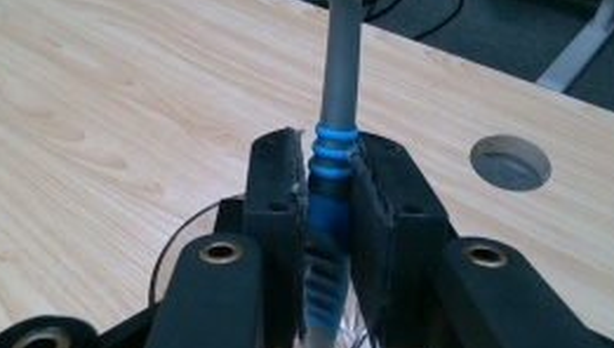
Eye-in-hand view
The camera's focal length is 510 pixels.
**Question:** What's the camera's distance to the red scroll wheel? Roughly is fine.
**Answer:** No red scroll wheel in view, so I can't say.

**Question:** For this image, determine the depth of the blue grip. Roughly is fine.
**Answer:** About 4 inches.

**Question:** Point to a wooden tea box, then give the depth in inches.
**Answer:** I don't see any wooden tea box in this image.

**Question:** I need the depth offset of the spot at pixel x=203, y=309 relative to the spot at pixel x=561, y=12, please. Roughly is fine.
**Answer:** About -60 inches.

